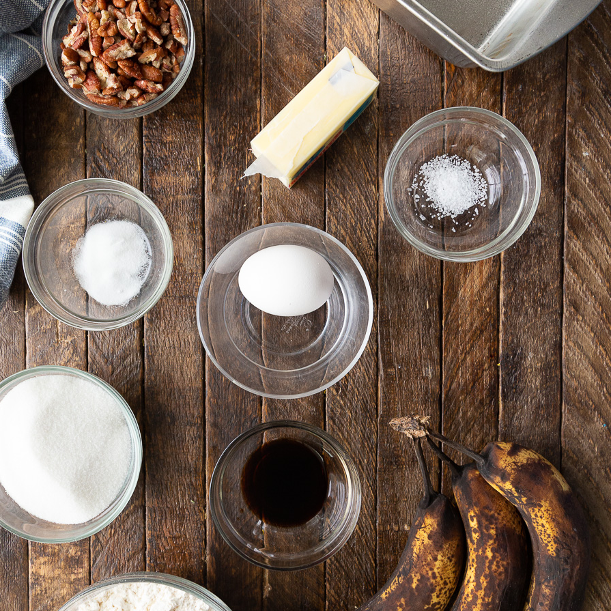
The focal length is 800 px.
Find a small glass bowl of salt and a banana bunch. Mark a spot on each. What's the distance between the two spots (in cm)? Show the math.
Small glass bowl of salt: pixel (461, 183), depth ≈ 49.9 cm
Banana bunch: pixel (482, 603), depth ≈ 45.3 cm
Gap in the image plane ≈ 24.5 cm
Depth gap = 49.9 - 45.3 = 4.6 cm
Total distance = √(gap in the image plane² + depth gap²) = √(24.5² + 4.6²) = 24.9 cm
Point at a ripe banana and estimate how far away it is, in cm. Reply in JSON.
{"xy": [470, 605], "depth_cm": 45.7}
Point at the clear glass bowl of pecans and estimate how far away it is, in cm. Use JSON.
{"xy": [118, 39], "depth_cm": 47.3}
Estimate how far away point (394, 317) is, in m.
0.505
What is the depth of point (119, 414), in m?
0.489
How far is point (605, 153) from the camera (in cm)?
50.6
